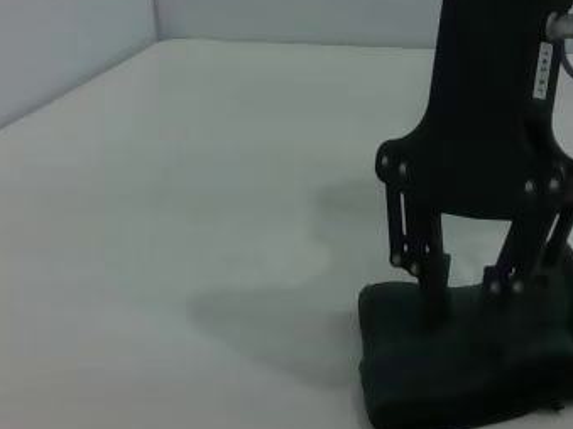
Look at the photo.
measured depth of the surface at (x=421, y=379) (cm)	40.8
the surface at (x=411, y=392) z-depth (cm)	40.1
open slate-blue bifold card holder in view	no
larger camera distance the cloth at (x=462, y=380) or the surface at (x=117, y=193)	surface at (x=117, y=193)
